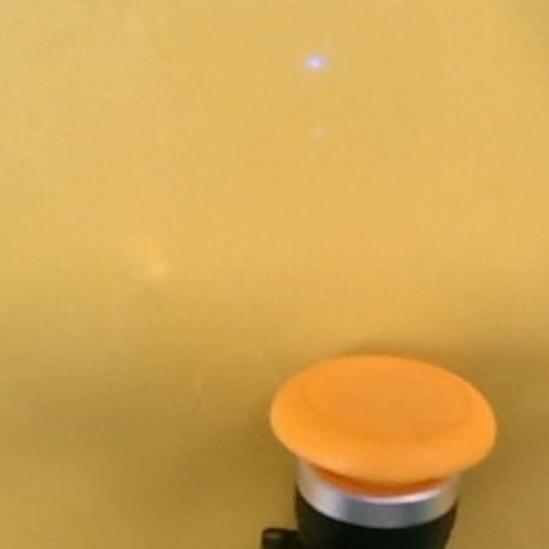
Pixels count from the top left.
If the robot picked up the yellow button, would it need to carry it left or right to reach the yellow tray at pixel (119, 119)?
Left

Would the yellow button be too wide for fingers opened to 2cm? Answer yes or no.
Yes

On screen, must the yellow button move down or up to reach the yellow tray at pixel (119, 119)?
Up

